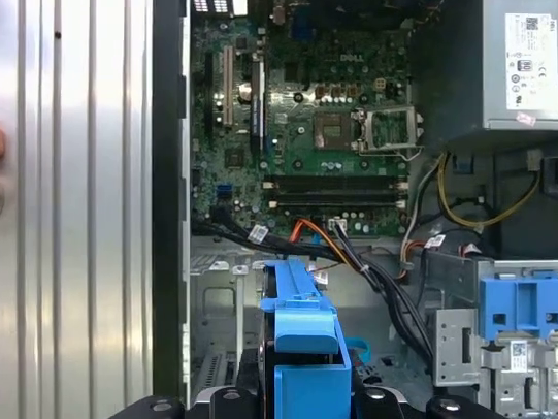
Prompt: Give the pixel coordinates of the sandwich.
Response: I don't see a sandwich.

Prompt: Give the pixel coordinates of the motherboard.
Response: (324, 133)

